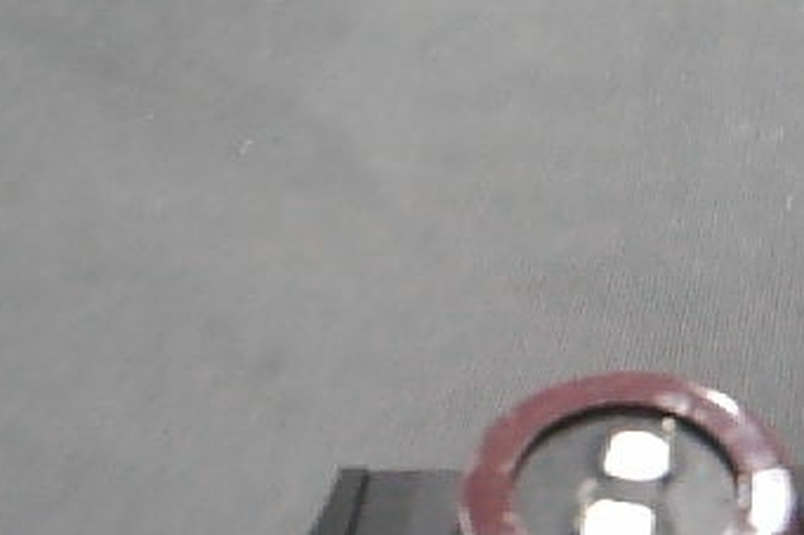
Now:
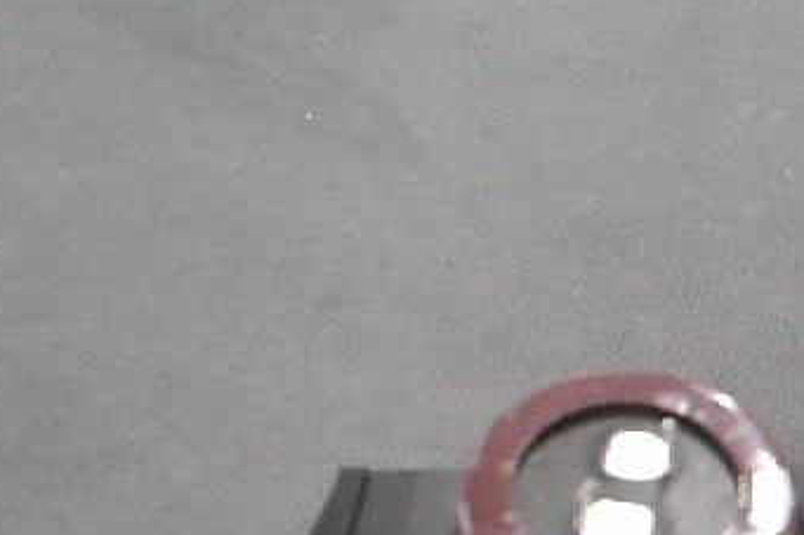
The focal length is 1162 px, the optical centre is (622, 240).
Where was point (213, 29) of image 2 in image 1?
[141, 47]
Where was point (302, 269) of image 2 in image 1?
[235, 329]
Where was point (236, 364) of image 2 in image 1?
[155, 447]
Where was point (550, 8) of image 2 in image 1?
[520, 15]
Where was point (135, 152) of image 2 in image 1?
[47, 192]
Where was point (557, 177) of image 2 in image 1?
[529, 212]
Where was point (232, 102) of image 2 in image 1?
[159, 131]
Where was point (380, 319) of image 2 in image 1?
[324, 387]
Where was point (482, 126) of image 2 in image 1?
[443, 153]
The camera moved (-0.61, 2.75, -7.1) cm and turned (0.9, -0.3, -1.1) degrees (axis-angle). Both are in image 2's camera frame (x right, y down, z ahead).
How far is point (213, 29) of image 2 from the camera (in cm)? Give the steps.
In image 1: (141, 47)
Lens distortion: small
Corrected for the turn = (141, 47) rotated by (-0.9, 0.3, 1.1) degrees = (153, 57)
Shift in x = 153 - 213 = -60 px
Pixels from centre = 153 - 622 = -469 px
Depth = (focal length × move right - pixels from centre × move ahead) / shift = (1162 × (-0.61) - (-469) × (-7.1)) / (-60) = (-708.82 - 3329.9) / (-60) = -4038.72 / (-60) = 67.3 cm
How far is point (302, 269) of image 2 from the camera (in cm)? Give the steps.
In image 1: (235, 329)
Lens distortion: small
Corrected for the turn = (235, 329) rotated by (-0.9, 0.3, 1.1) degrees = (239, 340)
Shift in y = 340 - 269 = 71 px
Pixels from centre = 340 - 240 = 100 px
Depth = (focal length × move down - pixels from centre × move ahead) / shift = (1162 × 2.75 - 100 × (-7.1)) / 71 = (3195.5 - (-710)) / 71 = 3905.5 / 71 = 55.0 cm
